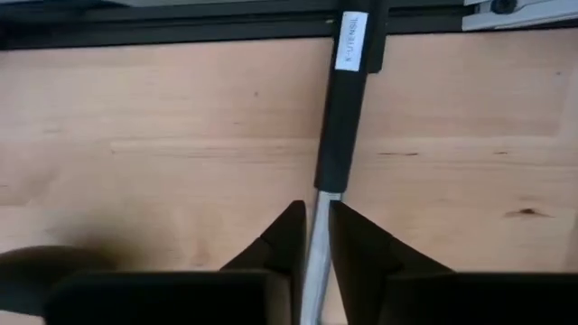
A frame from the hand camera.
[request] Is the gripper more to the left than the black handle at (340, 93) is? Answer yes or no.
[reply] Yes
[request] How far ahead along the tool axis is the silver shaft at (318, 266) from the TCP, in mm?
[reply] 55 millimetres
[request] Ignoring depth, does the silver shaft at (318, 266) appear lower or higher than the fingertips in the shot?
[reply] Lower
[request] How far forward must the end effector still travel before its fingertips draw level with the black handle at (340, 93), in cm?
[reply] 6.3 centimetres
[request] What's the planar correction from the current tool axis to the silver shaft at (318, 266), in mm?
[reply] 7 millimetres to the right / 68 millimetres down
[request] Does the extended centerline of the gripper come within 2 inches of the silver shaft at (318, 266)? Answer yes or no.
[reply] No
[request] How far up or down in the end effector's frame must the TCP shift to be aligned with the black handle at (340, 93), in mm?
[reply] 38 millimetres up
